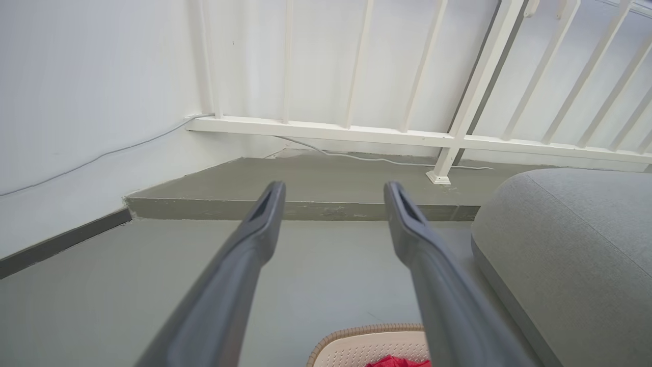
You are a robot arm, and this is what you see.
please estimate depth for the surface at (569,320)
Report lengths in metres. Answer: 0.406m
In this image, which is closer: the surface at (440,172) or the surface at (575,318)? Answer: the surface at (575,318)
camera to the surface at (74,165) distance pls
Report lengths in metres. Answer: 0.535m
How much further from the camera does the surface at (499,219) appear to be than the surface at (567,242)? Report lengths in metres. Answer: 0.146m
